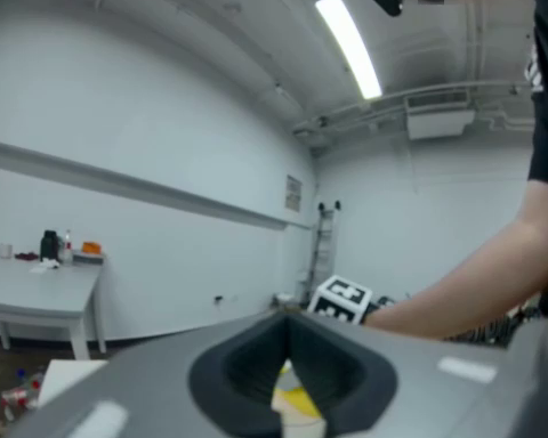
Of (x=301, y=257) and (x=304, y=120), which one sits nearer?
(x=304, y=120)

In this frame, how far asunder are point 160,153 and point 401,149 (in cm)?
343.0

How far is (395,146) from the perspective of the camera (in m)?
2.50

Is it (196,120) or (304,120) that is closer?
(196,120)

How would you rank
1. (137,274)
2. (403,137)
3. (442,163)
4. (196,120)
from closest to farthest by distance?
(137,274) → (196,120) → (442,163) → (403,137)

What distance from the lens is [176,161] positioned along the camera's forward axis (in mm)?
1509

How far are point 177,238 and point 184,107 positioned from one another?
4.417 feet

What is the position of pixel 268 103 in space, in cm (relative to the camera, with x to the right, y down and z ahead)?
(-9.8, -177.5, 237.3)

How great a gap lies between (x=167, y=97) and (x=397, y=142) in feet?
11.19

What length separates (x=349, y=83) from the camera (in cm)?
194.3

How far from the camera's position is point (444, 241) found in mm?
1821

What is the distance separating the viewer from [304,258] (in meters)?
3.15

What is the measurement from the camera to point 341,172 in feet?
10.24

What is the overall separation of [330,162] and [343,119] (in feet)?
2.98

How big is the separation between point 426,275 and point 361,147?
98.18 inches

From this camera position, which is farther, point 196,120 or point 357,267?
point 357,267

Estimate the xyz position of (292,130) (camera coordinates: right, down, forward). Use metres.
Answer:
(0.324, -1.608, 2.924)

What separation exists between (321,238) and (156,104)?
10.126 ft

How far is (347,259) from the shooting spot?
9.100 feet

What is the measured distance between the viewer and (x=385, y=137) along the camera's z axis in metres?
2.59

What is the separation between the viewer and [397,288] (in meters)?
2.15

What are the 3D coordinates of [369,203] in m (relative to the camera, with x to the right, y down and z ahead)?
(1.628, -0.277, 2.695)

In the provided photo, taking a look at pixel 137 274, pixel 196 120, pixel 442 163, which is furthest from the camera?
pixel 442 163
